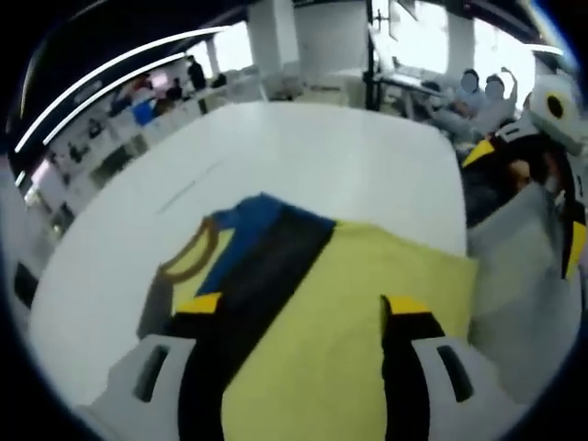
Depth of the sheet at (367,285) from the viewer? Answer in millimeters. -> 220 millimeters.
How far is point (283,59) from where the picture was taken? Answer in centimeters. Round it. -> 310 centimeters.
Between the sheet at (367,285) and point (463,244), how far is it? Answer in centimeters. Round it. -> 19 centimeters.
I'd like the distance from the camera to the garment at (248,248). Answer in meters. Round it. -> 0.27 meters.
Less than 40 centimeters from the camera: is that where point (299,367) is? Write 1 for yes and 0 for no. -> 1
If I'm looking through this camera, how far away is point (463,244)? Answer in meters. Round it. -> 0.24 meters.
